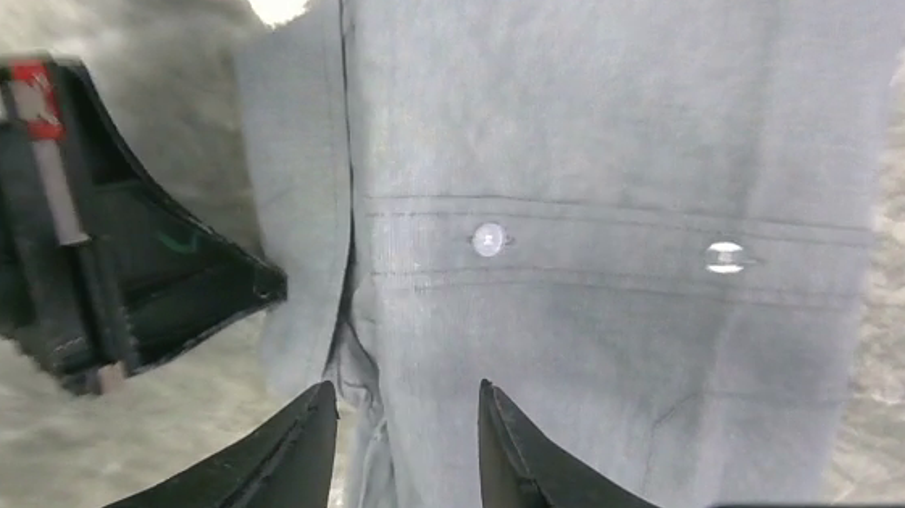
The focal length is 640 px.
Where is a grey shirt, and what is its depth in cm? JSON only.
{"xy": [563, 170], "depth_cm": 21.9}
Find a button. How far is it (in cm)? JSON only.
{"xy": [487, 242], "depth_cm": 21.9}
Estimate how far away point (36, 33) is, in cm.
25.5
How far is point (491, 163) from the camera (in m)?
0.214
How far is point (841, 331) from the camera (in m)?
0.233
